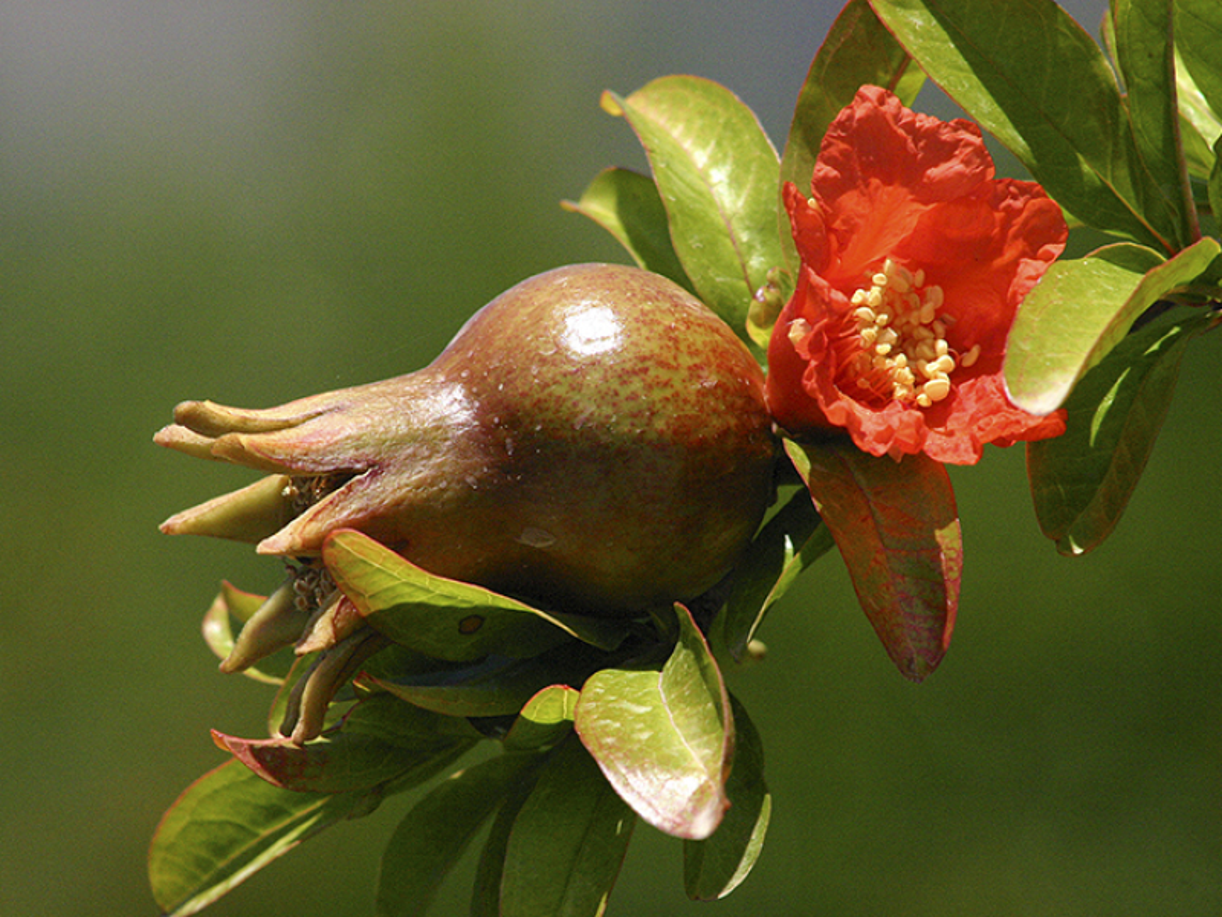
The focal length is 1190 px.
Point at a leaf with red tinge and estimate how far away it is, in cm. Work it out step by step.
Pixel: (353, 751)
Edge pixels: (222, 748), (469, 738)
Size in pixels = √((469 - 222)² + (748 - 738)²) = 247 px
Physical size ≈ 2.7 cm
Depth = focal length · physical size / size in pixels = 1190 · 2.7 / 247 = 13.0 cm
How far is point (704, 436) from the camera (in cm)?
11.6
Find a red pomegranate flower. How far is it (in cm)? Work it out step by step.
Pixel: (909, 288)
Edge pixels: (897, 456), (918, 116)
Size in pixels = √((918 - 897)² + (456 - 116)²) = 341 px
Physical size ≈ 3.3 cm
Depth = focal length · physical size / size in pixels = 1190 · 3.3 / 341 = 11.5 cm
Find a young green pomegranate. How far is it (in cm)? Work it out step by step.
Pixel: (523, 448)
Edge pixels: (161, 443), (770, 430)
Size in pixels = √((770 - 161)² + (443 - 430)²) = 609 px
Physical size ≈ 5.9 cm
Depth = focal length · physical size / size in pixels = 1190 · 5.9 / 609 = 11.5 cm
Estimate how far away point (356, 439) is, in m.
0.114
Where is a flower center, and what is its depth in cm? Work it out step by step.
Pixel: (903, 338)
Edge pixels: (883, 263), (923, 407)
Size in pixels = √((923 - 883)² + (407 - 263)²) = 149 px
Physical size ≈ 1.5 cm
Depth = focal length · physical size / size in pixels = 1190 · 1.5 / 149 = 12.0 cm
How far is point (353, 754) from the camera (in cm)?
12.7
